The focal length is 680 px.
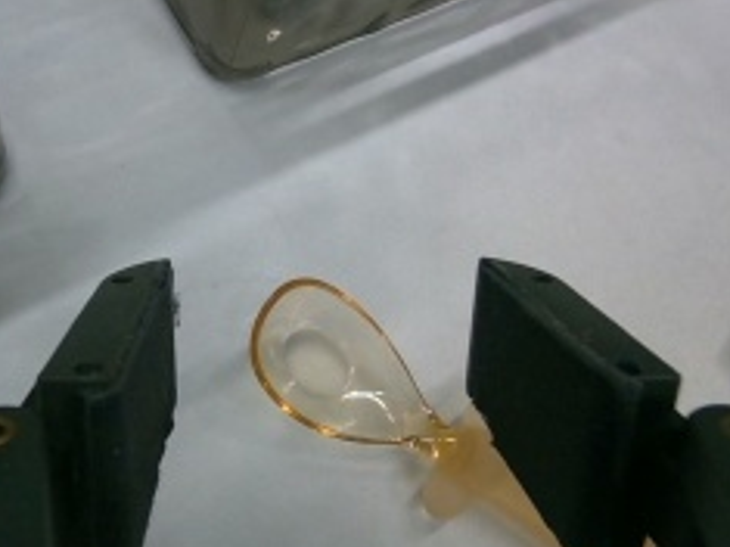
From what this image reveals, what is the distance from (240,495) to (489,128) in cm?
11.3

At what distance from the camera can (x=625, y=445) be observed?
0.248 ft

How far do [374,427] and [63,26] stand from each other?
4.57 inches

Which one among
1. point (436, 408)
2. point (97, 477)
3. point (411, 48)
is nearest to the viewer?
point (97, 477)

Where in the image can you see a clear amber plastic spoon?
(333, 383)

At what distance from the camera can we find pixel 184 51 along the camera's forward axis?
0.16 meters

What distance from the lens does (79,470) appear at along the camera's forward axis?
0.216 feet

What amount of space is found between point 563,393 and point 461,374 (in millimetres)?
76

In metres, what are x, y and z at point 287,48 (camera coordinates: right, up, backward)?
(-0.019, 0.053, -0.158)

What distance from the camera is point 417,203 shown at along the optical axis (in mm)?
169

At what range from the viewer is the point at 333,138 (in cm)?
16.6

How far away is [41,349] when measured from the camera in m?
0.13

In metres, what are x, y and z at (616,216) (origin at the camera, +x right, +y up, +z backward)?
(0.066, 0.015, -0.191)

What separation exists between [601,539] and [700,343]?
0.12 metres

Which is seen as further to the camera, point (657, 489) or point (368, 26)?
point (368, 26)

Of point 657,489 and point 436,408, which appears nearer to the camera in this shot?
point 657,489

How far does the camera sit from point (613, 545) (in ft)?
0.26

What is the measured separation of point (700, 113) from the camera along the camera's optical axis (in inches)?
8.49
